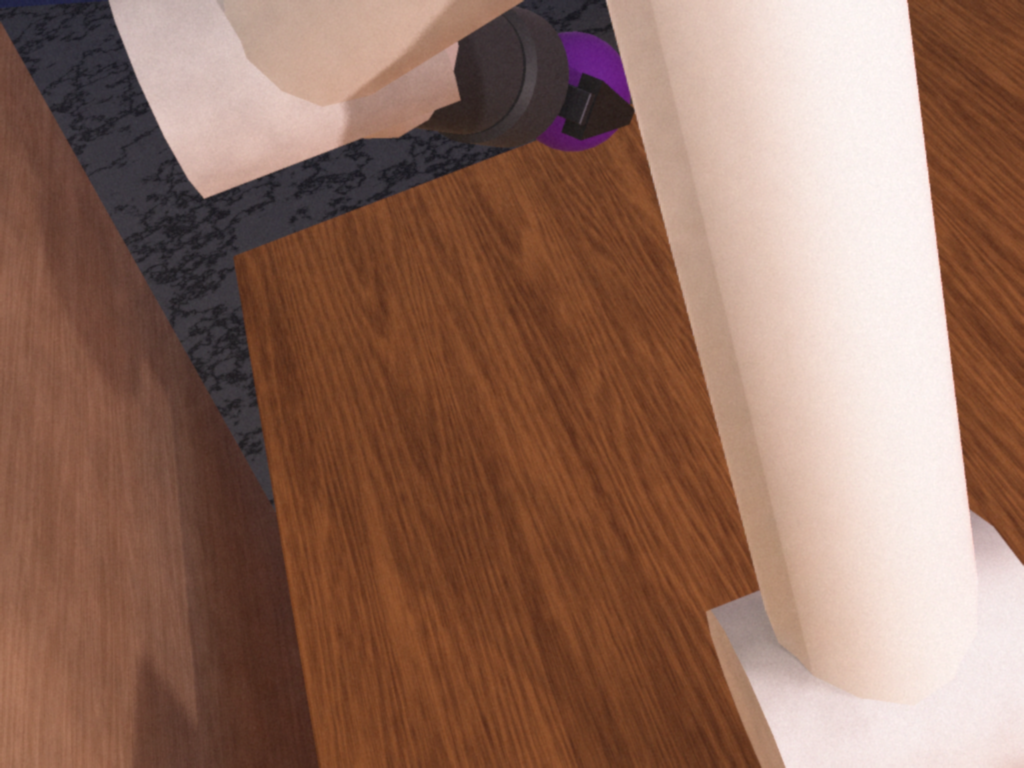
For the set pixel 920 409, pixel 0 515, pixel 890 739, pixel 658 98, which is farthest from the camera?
pixel 0 515

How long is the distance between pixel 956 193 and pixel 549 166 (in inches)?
13.94

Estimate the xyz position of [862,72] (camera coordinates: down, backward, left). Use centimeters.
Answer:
(-8.0, -35.7, -9.0)

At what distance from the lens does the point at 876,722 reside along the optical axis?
503 millimetres

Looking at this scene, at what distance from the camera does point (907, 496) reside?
1.460 feet

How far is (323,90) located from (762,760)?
32.2 centimetres

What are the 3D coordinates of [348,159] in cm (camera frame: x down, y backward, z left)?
(-43.0, -267.9, 31.3)

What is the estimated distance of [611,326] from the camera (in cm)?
104.0

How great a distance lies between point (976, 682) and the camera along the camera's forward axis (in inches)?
19.83

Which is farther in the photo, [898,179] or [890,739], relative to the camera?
[890,739]

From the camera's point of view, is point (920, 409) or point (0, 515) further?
point (0, 515)

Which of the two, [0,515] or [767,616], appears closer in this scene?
[767,616]

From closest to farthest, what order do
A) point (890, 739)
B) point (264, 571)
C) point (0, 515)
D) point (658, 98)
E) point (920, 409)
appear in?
point (658, 98), point (920, 409), point (890, 739), point (0, 515), point (264, 571)

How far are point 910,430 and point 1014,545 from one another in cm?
40.8

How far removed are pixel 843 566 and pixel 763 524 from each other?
29 mm

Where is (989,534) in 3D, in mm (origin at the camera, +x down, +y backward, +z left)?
(57, -529, -181)

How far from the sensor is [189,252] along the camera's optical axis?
2584 mm

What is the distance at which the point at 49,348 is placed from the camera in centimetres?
89.9

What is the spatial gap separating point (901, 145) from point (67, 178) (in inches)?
34.66

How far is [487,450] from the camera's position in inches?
38.45

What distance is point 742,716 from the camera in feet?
1.94

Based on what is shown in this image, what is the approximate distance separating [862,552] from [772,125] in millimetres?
162

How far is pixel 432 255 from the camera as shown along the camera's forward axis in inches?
46.25
